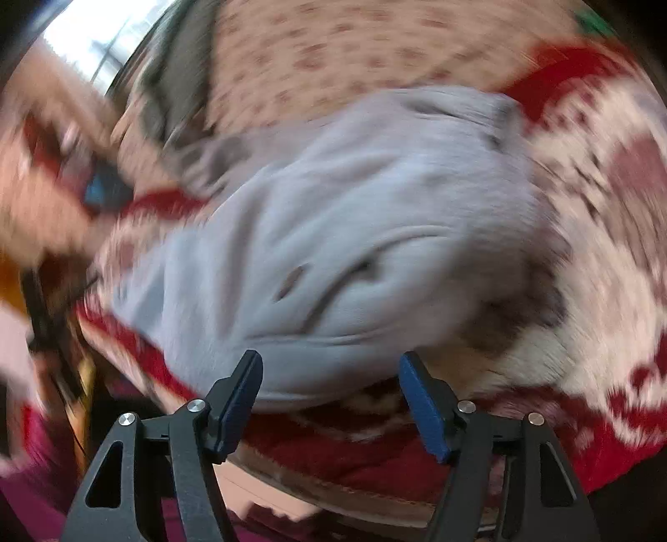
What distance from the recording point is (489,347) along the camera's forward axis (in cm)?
14.0

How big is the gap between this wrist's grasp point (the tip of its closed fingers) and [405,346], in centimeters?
4.3

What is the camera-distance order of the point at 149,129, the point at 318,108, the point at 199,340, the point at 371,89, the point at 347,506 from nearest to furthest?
the point at 347,506 < the point at 199,340 < the point at 371,89 < the point at 318,108 < the point at 149,129

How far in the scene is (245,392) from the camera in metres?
0.09

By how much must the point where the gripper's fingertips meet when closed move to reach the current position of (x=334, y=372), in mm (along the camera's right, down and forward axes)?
(2, 14, 17)

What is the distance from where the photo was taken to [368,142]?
25.9 cm

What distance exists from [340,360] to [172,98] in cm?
75.0

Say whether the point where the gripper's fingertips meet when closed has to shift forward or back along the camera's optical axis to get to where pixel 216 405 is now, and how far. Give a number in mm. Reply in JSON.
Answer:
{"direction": "back", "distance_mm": 55}

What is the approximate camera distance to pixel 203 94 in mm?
450

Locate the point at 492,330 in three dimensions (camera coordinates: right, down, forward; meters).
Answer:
(0.107, 0.029, 0.143)

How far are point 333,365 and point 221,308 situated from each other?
138 millimetres

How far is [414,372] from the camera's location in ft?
0.32

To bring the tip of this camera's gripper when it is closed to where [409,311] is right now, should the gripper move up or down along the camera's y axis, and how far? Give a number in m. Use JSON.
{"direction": "up", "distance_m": 0.023}

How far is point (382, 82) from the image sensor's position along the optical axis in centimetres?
32.9

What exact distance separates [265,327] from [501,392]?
169mm

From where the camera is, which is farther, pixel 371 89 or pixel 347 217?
pixel 371 89

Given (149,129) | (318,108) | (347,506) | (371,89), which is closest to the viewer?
(347,506)

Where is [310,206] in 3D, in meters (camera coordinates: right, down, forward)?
(-0.017, -0.071, 0.220)

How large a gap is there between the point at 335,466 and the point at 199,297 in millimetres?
219

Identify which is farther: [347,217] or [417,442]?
[347,217]

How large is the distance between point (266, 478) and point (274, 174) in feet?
1.17

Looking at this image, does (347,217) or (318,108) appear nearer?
(347,217)

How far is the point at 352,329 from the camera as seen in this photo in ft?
0.47

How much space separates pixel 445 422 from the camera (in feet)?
0.22

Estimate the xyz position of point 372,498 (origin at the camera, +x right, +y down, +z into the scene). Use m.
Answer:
(0.031, 0.155, 0.139)

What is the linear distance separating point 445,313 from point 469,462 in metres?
0.10

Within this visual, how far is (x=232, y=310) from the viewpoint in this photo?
8.82 inches
